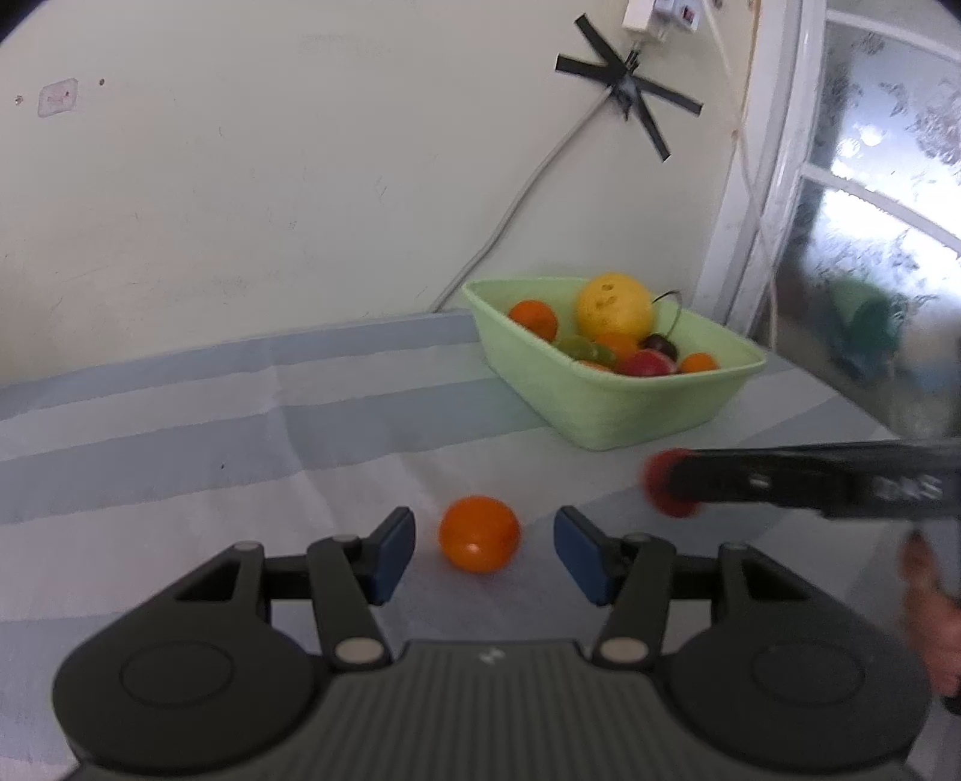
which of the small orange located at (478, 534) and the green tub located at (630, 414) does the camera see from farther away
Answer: It would be the green tub.
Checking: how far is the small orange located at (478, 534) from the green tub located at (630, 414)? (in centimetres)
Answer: My estimate is 11.1 centimetres.
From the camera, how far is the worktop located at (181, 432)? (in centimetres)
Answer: Depth: 20.2 centimetres.
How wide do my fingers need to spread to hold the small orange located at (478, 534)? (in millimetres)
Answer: Around 30 millimetres, I'd say.
